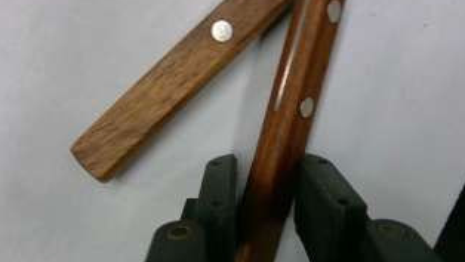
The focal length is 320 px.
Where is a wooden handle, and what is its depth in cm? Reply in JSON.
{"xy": [267, 199], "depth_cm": 8.8}
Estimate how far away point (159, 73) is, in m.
0.101
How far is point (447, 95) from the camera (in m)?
0.104
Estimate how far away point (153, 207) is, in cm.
11.1
